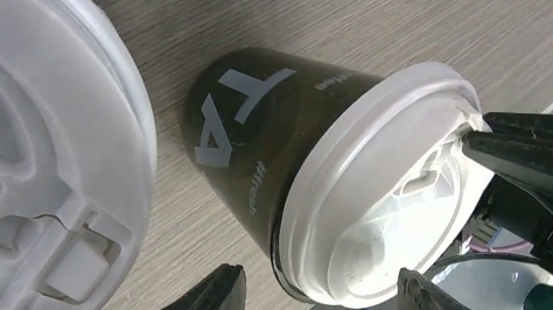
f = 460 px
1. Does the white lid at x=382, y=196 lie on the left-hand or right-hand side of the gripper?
right
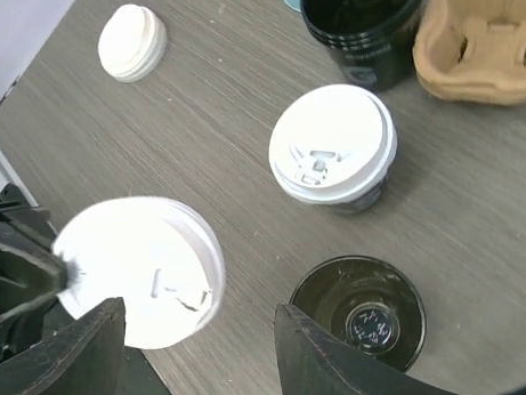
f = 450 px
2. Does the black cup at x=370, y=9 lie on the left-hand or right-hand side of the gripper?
right
